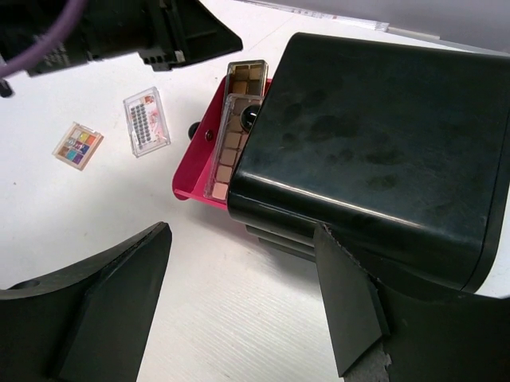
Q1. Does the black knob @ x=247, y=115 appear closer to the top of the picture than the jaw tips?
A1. Yes.

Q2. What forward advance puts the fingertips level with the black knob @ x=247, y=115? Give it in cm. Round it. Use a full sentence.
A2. Along the gripper's pointing direction, the black knob @ x=247, y=115 lies ahead of the fingertips by 17 cm.

